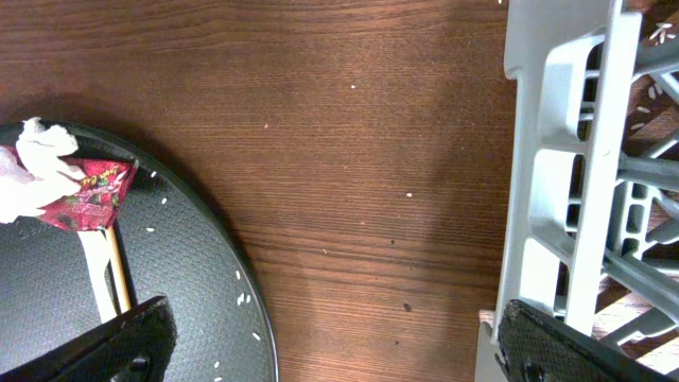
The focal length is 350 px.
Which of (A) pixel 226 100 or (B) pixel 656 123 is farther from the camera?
(A) pixel 226 100

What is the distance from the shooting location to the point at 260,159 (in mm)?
246

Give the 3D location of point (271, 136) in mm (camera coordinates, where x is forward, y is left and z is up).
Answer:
(241, 46, 37)

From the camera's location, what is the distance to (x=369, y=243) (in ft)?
0.781

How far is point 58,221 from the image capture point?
253 millimetres

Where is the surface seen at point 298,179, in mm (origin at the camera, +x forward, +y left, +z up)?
(242, 26, 7)

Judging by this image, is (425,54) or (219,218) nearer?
(425,54)

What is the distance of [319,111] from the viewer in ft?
0.757

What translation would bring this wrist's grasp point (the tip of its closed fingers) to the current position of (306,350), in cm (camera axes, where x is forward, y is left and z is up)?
(16.9, 2.3, -8.9)

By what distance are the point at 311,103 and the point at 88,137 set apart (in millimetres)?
174

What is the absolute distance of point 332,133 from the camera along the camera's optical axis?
231mm

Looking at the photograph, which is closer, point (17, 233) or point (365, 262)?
point (365, 262)

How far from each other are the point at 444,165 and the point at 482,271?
2.92 inches

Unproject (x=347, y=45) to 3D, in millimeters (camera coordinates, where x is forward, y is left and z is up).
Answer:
(220, -7, 92)

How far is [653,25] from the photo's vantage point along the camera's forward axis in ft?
0.594

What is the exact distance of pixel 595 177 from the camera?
4.37 inches

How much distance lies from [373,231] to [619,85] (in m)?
0.157

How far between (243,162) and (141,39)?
4.70 inches

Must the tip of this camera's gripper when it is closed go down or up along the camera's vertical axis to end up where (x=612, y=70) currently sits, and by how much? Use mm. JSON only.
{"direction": "up", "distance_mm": 71}

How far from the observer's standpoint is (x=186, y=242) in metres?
0.267

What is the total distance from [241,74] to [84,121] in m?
0.145

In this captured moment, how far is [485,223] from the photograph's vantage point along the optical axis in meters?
0.218

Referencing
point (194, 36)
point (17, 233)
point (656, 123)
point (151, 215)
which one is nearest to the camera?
point (656, 123)

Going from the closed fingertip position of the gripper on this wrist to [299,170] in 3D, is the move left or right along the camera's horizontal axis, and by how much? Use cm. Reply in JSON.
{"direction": "left", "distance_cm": 2.5}

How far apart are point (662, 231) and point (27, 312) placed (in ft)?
1.603

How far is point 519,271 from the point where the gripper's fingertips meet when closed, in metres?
0.107

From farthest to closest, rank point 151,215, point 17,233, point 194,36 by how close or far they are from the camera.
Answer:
point 17,233, point 151,215, point 194,36
